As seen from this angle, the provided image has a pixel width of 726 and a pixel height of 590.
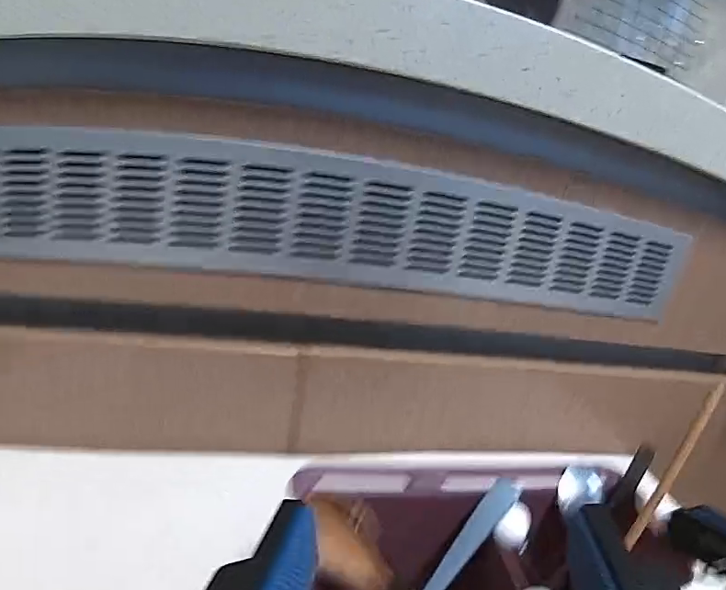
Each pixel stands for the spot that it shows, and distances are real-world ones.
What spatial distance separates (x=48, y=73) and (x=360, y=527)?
11.77 inches

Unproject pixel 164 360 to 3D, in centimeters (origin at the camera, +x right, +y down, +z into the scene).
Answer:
(-13.4, 4.1, 36.2)

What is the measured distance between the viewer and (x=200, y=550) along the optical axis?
1.018ft

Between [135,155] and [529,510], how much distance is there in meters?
0.293

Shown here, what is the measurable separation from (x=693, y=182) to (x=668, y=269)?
0.077 metres

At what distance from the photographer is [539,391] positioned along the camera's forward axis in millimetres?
441

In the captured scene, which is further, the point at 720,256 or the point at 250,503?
the point at 720,256

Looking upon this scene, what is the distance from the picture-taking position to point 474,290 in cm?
38.7

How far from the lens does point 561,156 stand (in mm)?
361

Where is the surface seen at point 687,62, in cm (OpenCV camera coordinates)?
(62.6, -49.1, 93.3)

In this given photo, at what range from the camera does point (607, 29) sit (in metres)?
0.884

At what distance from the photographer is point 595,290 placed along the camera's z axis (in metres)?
0.409

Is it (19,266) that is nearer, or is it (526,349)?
(19,266)

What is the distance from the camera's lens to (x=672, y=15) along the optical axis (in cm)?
88.5

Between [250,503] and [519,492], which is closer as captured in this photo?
[519,492]

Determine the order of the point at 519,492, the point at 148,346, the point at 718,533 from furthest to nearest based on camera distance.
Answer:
1. the point at 148,346
2. the point at 519,492
3. the point at 718,533

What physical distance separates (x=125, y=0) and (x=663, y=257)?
1.377 feet

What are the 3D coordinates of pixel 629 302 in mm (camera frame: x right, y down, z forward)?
(214, 3, 422)

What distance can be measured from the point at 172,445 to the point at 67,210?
18.1cm

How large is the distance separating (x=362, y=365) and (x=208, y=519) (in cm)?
15.1

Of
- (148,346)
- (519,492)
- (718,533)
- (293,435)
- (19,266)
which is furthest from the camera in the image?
(293,435)

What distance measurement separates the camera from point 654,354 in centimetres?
46.4

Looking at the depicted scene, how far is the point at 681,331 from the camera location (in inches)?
17.64
